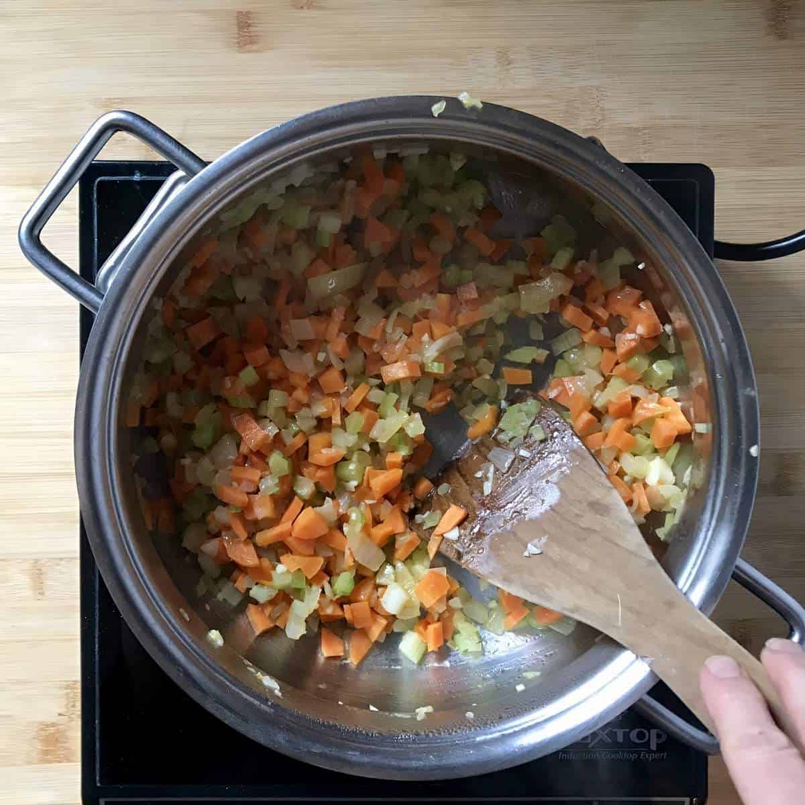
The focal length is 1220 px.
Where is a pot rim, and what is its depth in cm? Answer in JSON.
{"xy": [607, 656], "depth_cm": 48.2}
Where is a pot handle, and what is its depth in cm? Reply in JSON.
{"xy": [68, 184], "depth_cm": 46.0}
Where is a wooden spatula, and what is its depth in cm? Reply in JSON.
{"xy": [584, 555], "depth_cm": 48.9}
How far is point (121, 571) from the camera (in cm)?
45.4
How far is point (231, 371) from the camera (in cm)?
51.7
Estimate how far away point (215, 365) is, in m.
0.517
